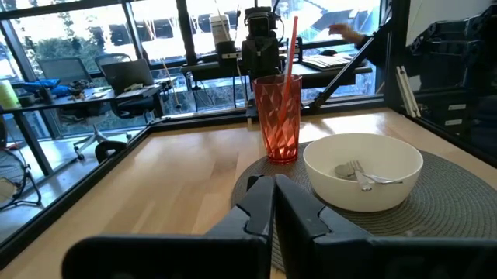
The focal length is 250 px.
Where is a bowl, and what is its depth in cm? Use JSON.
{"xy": [390, 160], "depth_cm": 37.8}
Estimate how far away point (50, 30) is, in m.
2.919
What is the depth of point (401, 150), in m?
0.364
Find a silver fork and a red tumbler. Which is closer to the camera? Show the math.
Silver fork: pixel (363, 181), depth ≈ 28.5 cm
Red tumbler: pixel (278, 113), depth ≈ 43.9 cm
Compare the depths: 28.5 < 43.9
Answer: silver fork
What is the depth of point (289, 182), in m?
0.092
